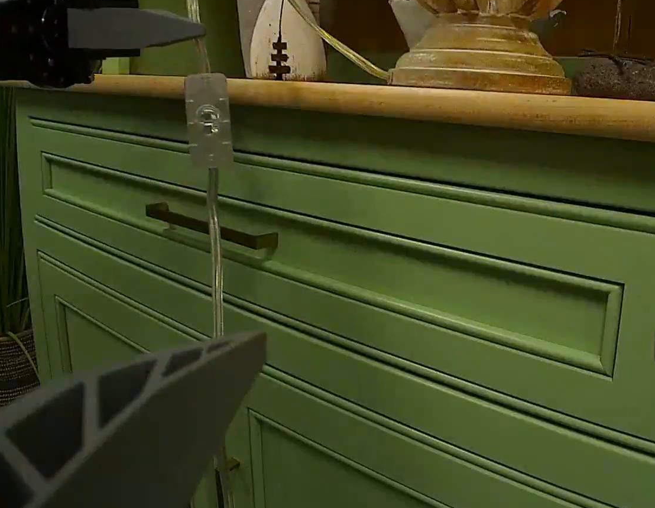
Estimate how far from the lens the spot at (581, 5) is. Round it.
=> 0.65 m
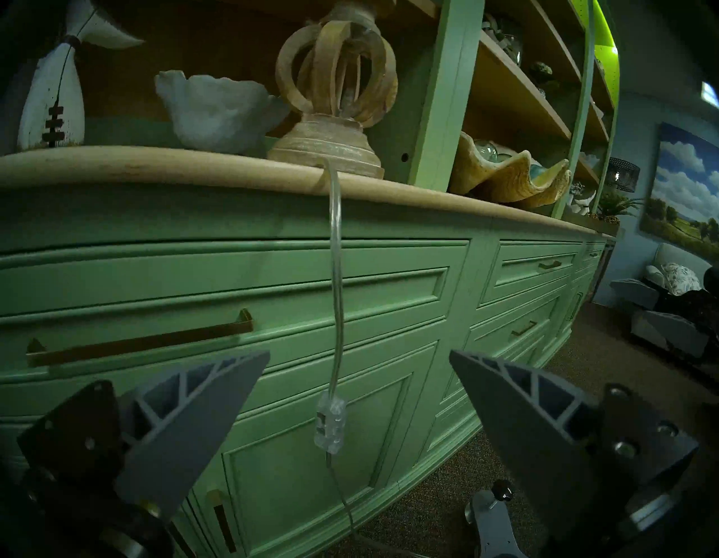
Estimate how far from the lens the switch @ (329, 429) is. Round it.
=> 0.23 m
